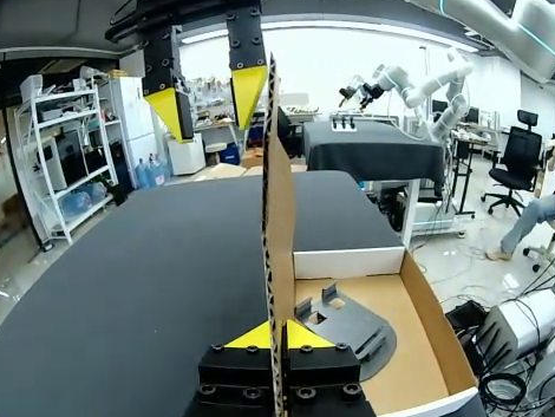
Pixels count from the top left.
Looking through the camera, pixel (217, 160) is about four hundred nine centimetres away.
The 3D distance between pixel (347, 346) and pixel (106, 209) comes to three hundred seventy-four centimetres.
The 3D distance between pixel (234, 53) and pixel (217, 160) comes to four hundred sixteen centimetres.
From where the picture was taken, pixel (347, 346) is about eight centimetres away.
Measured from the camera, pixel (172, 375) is eighteen centimetres away.
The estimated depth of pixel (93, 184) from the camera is two hundred seventy-two centimetres.
